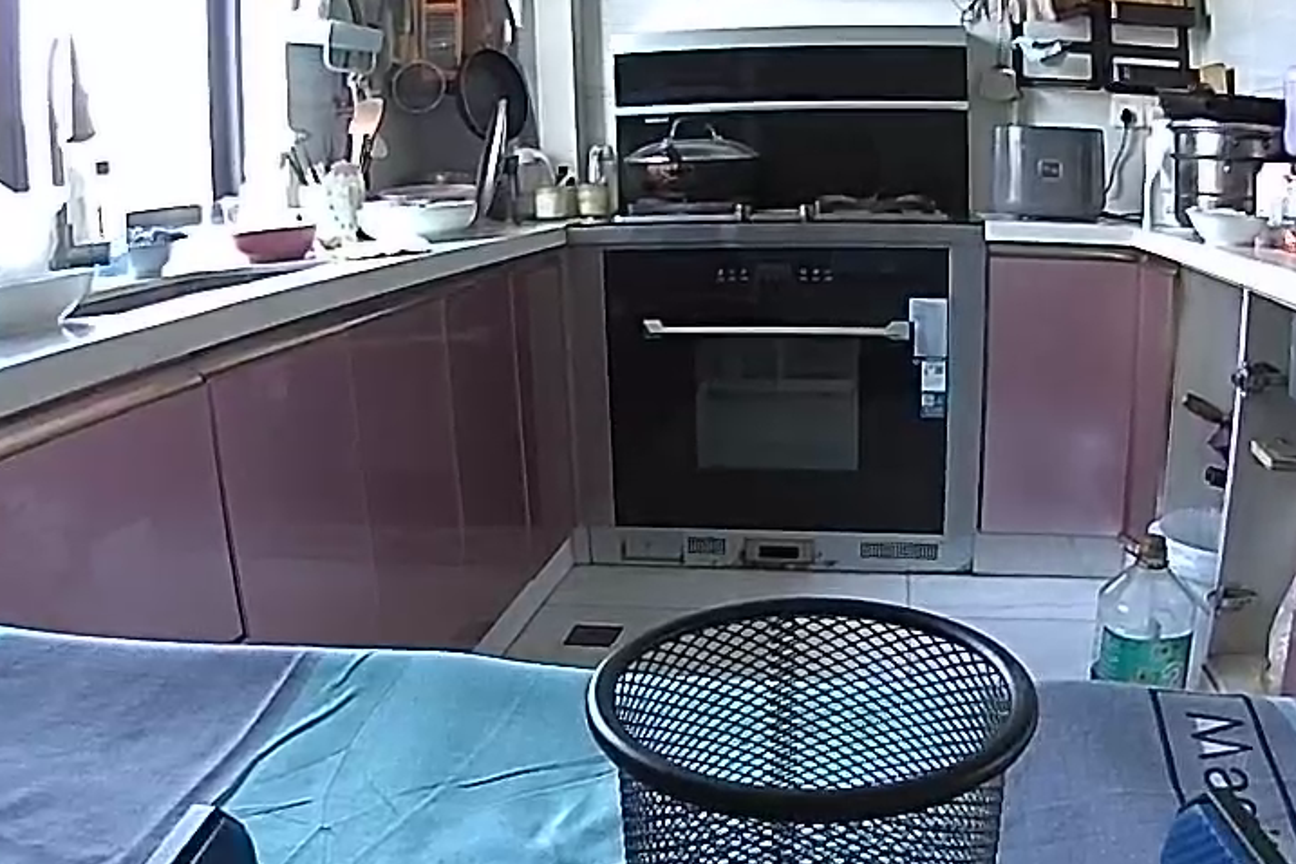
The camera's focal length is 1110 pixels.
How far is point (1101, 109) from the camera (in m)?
2.595
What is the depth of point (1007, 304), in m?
2.266
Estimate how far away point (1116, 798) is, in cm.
33.1
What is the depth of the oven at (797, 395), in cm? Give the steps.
Physical size ≈ 88.2 cm
Opposite edges: (581, 393), (980, 398)
Size in pixels = √((980 − 581)² + (398 − 393)²) = 399 px
Depth = focal length × physical size / size in pixels = 1110 × 88.2 / 399 = 245.4 cm
